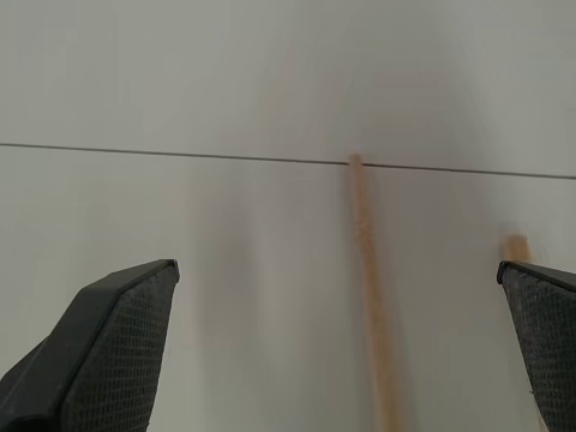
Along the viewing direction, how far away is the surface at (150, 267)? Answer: 3.6 in
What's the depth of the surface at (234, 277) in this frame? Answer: 6.1 in
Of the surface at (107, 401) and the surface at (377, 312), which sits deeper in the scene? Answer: the surface at (377, 312)
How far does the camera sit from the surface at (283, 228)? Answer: 6.4 in
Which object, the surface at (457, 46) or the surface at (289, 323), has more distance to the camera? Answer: the surface at (457, 46)
